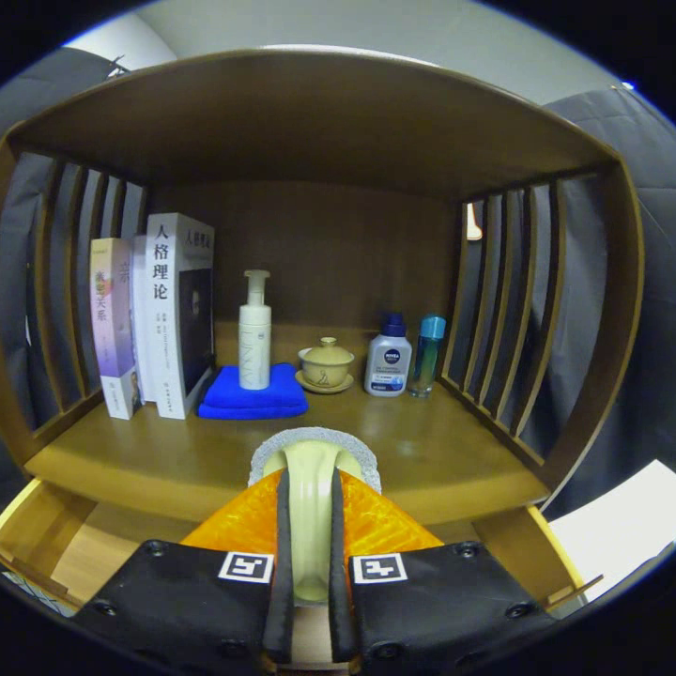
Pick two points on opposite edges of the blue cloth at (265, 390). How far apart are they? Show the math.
Real size ~ 11.8 cm
Edge pixels: (206, 394), (302, 389)
Size in pixels = sqrt((302 - 206)**2 + (394 - 389)**2) = 96 px
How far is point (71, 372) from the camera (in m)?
0.272
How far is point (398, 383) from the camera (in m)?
0.421
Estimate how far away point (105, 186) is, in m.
0.262
